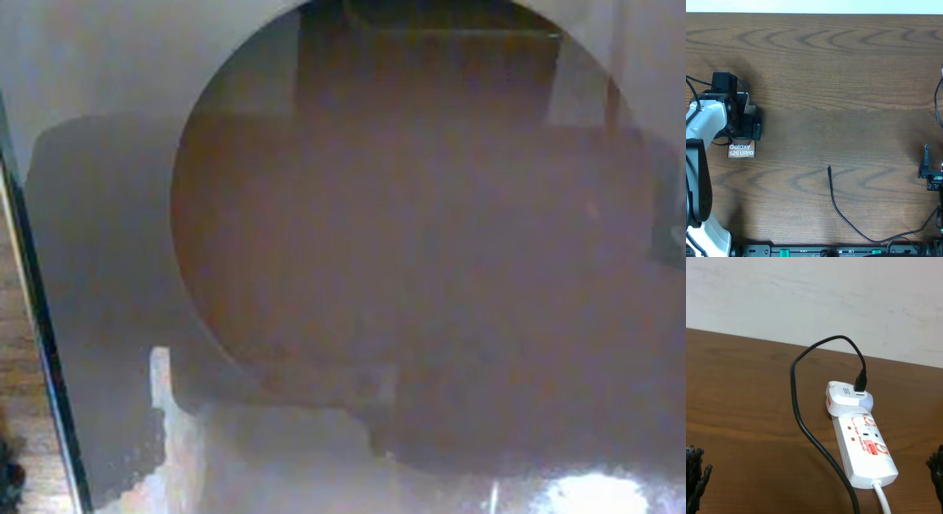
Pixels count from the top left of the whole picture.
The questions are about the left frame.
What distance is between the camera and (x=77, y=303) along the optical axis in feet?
0.275

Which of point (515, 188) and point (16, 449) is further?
point (16, 449)

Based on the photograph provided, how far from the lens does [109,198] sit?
3.13 inches

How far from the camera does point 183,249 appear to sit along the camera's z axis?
8.1cm

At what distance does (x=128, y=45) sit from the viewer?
73 millimetres

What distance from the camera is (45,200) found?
0.080 meters

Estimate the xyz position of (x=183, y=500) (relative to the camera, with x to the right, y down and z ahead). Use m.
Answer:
(-0.018, 0.027, 0.092)

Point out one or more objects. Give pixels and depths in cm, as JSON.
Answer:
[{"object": "glossy screen", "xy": [426, 124], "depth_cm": 7.5}]

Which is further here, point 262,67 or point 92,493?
point 92,493

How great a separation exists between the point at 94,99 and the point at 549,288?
0.048 m

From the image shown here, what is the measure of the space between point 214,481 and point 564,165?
0.167 feet

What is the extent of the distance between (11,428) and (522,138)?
6.9 cm

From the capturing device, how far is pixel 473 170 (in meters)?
0.076

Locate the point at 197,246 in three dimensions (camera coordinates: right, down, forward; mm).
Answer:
(-14, -1, 81)

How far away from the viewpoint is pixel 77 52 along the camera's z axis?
0.242 feet

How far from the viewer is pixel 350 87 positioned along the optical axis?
0.243ft

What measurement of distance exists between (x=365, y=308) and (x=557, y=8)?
0.035m
